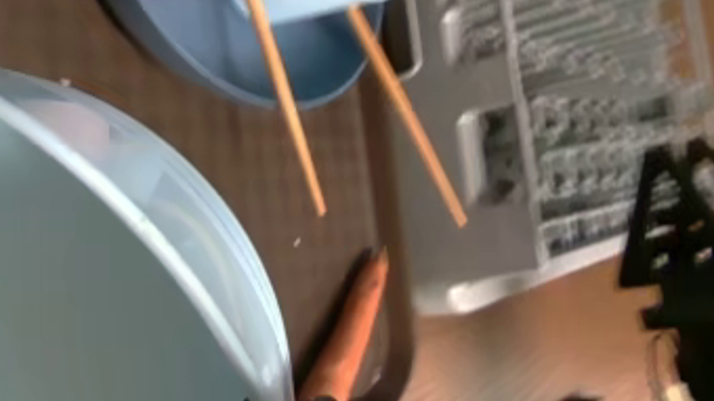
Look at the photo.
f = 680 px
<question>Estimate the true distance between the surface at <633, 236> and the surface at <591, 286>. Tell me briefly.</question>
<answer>About 36.7 centimeters apart.</answer>
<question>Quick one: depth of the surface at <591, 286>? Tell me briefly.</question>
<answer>It's about 74.9 centimeters away.</answer>
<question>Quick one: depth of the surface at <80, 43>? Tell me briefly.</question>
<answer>About 31.0 centimeters from the camera.</answer>
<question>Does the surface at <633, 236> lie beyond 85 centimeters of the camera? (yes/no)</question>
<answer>no</answer>
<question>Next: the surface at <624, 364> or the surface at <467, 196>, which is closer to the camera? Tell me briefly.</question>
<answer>That's the surface at <467, 196>.</answer>
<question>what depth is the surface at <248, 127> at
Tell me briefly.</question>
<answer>39.0 centimeters from the camera.</answer>
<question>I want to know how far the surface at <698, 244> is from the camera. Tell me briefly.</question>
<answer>Roughly 38.3 centimeters.</answer>
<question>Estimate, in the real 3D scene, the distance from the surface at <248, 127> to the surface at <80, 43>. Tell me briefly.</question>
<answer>That's roughly 10.9 centimeters.</answer>
